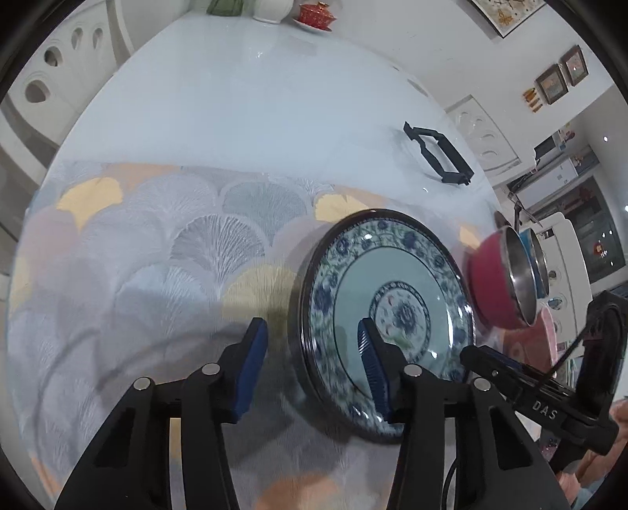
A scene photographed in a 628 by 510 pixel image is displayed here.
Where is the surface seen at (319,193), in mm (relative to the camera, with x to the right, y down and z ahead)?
(6, -52, 179)

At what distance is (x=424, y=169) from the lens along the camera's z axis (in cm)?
29.9

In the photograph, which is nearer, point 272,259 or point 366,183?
point 272,259

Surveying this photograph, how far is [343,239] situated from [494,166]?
664 mm

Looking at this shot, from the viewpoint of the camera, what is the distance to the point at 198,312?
11.6 cm

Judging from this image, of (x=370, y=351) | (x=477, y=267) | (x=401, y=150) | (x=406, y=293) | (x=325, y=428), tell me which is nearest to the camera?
(x=370, y=351)

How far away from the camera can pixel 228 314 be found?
0.123 meters

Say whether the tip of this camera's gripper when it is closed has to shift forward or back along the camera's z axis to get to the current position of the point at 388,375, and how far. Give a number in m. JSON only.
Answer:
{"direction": "back", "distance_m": 0.054}

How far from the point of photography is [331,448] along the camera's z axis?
115mm

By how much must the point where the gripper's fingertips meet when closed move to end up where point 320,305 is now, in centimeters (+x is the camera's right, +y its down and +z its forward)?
(0.6, -1.0, 0.4)

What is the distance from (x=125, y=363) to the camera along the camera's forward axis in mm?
88

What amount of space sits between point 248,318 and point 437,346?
153mm

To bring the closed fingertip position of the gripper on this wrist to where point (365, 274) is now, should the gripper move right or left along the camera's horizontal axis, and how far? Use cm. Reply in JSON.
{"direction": "right", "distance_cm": 3.8}

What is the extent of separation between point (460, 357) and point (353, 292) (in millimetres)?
110

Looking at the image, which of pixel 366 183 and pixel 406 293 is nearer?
pixel 406 293

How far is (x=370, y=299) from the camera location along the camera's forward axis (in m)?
0.162

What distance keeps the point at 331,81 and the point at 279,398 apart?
404 mm

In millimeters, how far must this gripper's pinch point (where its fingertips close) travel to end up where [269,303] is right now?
27

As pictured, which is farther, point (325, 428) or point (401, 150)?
point (401, 150)

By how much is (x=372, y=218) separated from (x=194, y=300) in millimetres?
129

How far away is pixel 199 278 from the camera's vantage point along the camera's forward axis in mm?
122

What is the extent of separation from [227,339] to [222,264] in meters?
0.042

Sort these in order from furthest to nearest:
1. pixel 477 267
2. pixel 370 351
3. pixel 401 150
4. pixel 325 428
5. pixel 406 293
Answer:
pixel 401 150 > pixel 477 267 > pixel 406 293 > pixel 325 428 > pixel 370 351

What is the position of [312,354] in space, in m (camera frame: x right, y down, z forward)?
(0.001, 0.048, 0.119)

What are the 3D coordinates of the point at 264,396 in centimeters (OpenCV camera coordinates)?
(-2.5, 7.2, 11.4)

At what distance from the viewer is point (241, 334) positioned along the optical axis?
0.401ft

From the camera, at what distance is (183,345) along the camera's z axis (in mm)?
107
